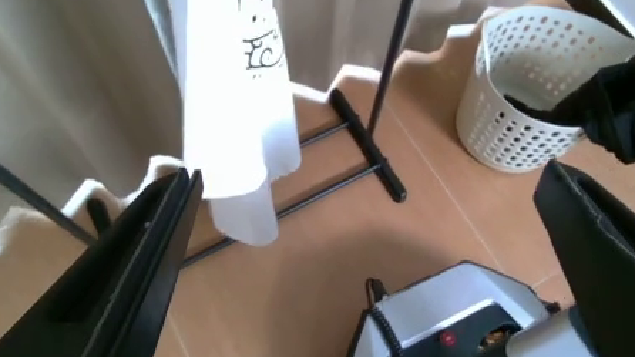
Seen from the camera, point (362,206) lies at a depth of 133 cm.
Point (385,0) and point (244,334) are 94 cm apart.
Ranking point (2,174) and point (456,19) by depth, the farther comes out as point (456,19).
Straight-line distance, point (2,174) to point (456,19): 135 cm.
